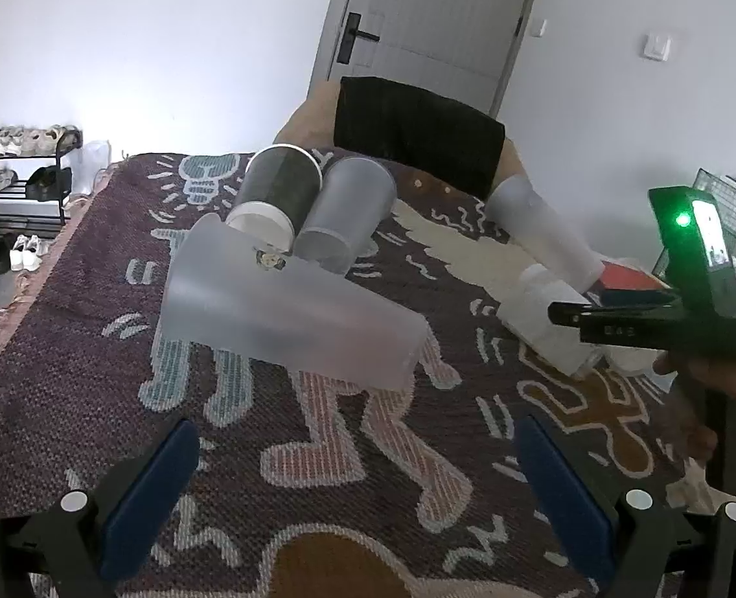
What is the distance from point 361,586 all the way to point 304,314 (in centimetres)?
15.4

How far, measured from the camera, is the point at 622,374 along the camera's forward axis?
362mm

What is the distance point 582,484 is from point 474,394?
0.217 m

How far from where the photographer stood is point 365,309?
24.7 centimetres

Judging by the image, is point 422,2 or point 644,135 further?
point 422,2

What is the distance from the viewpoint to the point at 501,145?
2.264 feet

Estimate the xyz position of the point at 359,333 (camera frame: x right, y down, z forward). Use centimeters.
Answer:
(-0.5, 2.1, 24.4)

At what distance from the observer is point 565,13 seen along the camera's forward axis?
1.202 meters

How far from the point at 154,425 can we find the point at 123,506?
0.150m

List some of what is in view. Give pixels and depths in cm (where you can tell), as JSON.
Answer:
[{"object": "patterned blanket", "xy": [356, 475], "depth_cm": 20.9}, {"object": "frosted cup", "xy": [350, 209], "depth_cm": 37.4}, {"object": "clear cup", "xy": [544, 313]}, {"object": "dark cup", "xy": [278, 190], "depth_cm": 34.4}]

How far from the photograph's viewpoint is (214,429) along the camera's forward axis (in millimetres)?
206

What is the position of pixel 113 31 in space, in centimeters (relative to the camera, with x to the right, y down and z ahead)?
(-107.0, -115.5, 114.9)

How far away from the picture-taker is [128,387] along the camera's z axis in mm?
207

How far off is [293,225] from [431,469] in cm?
22.1

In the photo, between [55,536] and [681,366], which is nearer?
[55,536]

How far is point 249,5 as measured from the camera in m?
1.260

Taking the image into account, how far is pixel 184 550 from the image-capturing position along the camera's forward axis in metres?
0.144

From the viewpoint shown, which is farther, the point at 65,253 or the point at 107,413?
the point at 65,253
